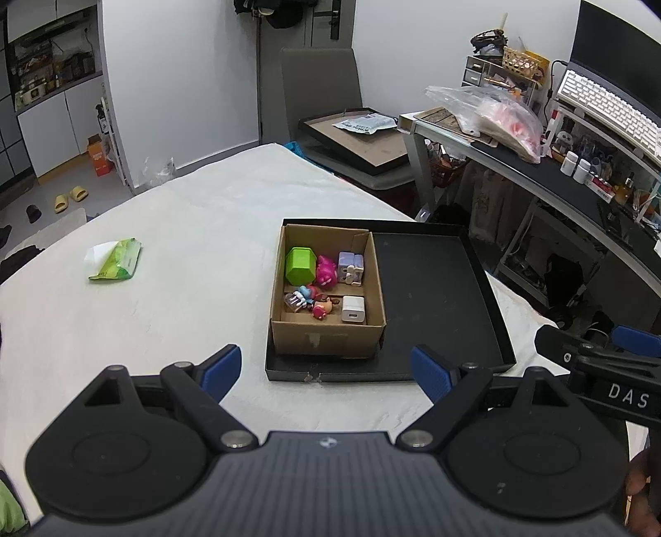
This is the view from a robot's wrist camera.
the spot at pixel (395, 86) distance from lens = 103 cm
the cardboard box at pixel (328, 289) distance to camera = 53 cm
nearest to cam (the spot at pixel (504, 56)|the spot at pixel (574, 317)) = the spot at pixel (504, 56)
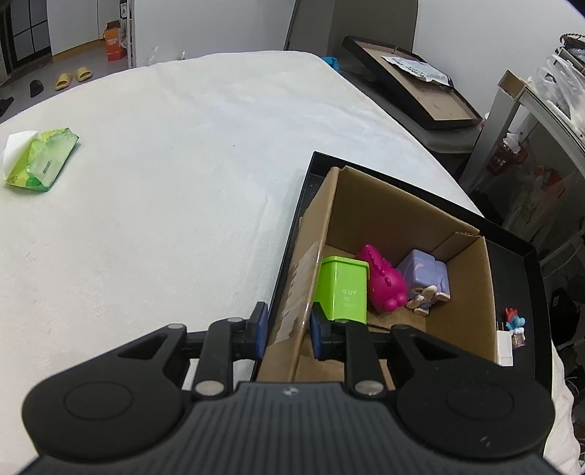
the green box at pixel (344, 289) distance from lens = 19 cm
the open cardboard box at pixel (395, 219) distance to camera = 21 cm
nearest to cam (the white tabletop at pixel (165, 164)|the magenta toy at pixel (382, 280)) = the magenta toy
